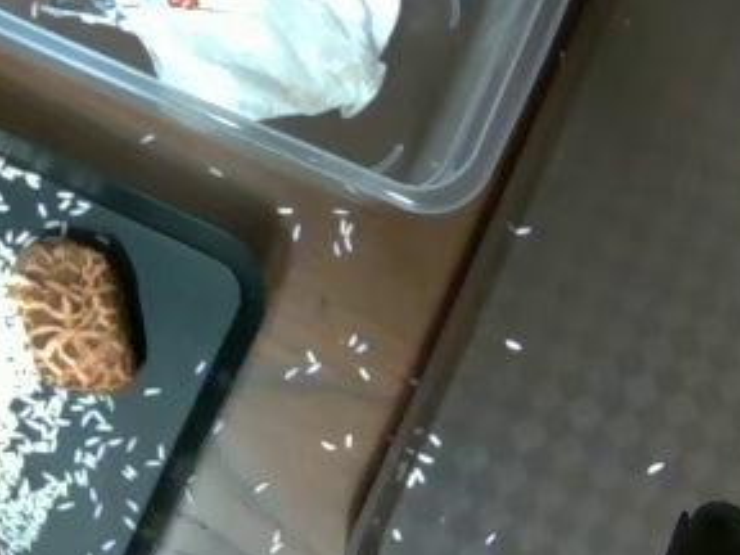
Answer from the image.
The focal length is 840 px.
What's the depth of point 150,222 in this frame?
approx. 33 cm
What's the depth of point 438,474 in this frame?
approx. 34 cm
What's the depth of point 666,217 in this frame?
approx. 36 cm
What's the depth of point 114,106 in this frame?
approx. 33 cm
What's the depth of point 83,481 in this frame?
approx. 33 cm
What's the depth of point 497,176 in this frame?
approx. 35 cm
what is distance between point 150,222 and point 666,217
approx. 21 cm
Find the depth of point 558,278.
approx. 35 cm
